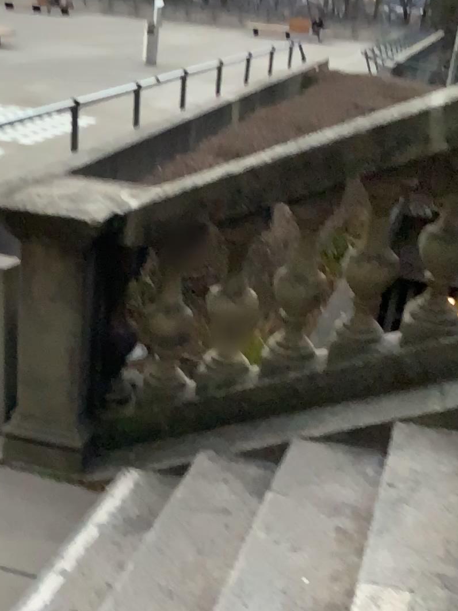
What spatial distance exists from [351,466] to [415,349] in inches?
21.6

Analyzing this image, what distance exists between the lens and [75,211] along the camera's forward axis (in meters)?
3.57

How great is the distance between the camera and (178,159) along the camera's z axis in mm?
3689

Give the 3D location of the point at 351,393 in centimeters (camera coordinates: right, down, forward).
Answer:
(47, 34, 360)

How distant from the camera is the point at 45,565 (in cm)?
315

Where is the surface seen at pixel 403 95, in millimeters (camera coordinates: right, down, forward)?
(602, -727, 3347)

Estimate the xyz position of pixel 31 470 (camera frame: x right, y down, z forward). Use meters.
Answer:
(-0.84, 0.70, 3.83)

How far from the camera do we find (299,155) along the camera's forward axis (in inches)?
133

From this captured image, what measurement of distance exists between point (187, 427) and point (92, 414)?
0.42 m

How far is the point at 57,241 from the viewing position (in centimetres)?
354

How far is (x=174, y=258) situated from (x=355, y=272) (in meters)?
0.72

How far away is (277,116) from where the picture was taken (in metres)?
3.57

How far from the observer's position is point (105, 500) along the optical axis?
3492 millimetres

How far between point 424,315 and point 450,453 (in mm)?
593

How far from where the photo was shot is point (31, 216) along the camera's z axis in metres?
3.58

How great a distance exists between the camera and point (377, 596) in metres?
2.31
